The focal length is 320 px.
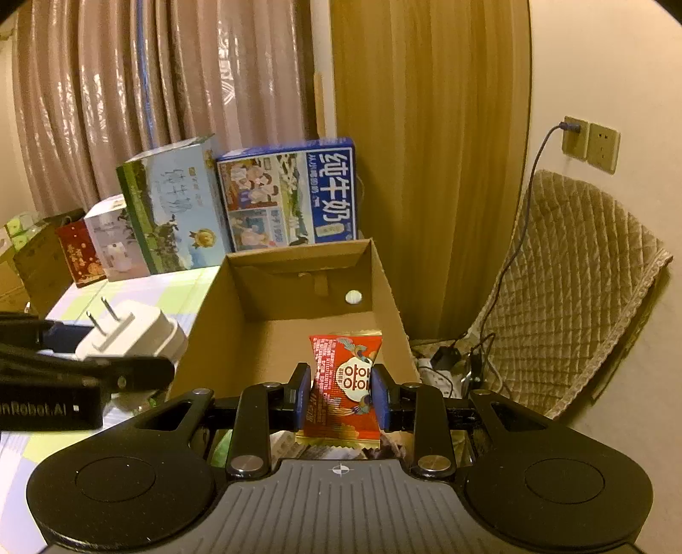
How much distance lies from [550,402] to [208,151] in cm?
89.1

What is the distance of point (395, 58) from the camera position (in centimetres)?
54.4

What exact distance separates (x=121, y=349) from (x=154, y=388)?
31mm

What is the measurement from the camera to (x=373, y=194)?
2.402 ft

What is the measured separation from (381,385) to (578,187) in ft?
2.15

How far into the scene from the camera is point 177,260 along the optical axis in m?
0.65

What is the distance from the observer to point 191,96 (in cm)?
115.5

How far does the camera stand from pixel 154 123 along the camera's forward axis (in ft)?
3.81

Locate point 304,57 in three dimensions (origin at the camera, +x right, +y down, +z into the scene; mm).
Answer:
(-164, -1061, 1132)

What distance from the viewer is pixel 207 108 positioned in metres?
1.23

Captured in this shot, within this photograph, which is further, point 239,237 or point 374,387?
point 239,237

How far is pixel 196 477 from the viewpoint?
1.92 inches

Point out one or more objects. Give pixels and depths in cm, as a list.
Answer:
- quilted chair (574, 290): 52.2 cm
- red box (78, 252): 58.9 cm

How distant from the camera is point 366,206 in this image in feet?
2.46

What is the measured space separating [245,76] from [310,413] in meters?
1.52

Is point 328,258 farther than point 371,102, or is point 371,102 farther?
point 371,102

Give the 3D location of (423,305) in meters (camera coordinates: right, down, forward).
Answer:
(0.252, 0.031, 0.951)

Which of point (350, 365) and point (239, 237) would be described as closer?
point (350, 365)
